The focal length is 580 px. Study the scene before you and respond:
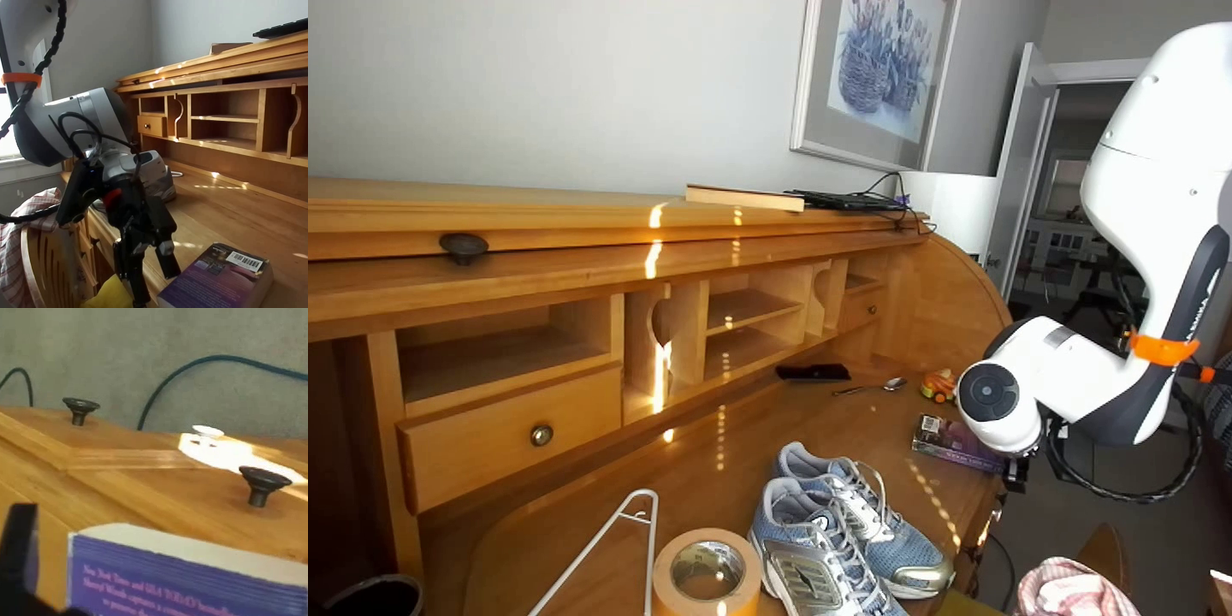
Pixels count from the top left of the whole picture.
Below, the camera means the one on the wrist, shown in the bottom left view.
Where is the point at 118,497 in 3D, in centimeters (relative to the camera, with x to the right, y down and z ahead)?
(-2.0, 1.9, 31.4)

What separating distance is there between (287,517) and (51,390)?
4.540 feet

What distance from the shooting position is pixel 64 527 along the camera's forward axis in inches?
11.67

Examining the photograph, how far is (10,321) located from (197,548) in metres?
1.753

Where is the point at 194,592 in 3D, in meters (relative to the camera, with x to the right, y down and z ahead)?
(0.013, 0.042, 0.192)

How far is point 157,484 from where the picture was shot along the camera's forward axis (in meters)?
0.346

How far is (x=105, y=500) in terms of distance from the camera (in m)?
0.306

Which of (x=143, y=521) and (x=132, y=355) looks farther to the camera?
(x=132, y=355)

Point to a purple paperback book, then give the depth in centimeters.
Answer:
(182, 604), 19.5 centimeters

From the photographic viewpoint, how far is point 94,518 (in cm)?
28.8

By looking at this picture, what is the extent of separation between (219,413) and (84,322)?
0.537 meters

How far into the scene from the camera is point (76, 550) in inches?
9.11

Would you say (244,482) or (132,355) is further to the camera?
(132,355)

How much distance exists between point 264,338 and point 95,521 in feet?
2.966

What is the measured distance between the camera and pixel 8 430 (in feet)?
1.371

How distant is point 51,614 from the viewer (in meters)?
0.096

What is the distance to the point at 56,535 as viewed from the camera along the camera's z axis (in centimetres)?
30.1

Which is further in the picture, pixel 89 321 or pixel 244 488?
pixel 89 321
